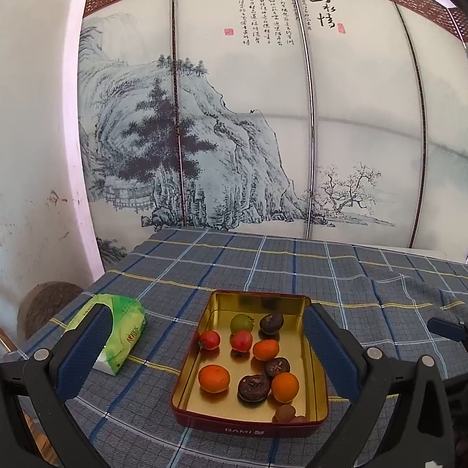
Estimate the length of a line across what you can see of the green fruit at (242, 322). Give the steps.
True span ≈ 3.7 cm
Endpoints: (230, 325), (253, 321)
Apparent span = √((253 - 230)² + (325 - 321)²) = 23 px
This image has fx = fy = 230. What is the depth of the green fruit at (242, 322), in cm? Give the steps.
Depth = focal length × true span / apparent span = 230 × 3.7 / 23 = 37.0 cm
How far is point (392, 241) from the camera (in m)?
0.71
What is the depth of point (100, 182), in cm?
92.7
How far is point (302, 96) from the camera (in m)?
0.65
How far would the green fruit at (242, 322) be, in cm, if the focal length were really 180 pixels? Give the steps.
Depth = focal length × true span / apparent span = 180 × 3.7 / 23 = 29.0 cm
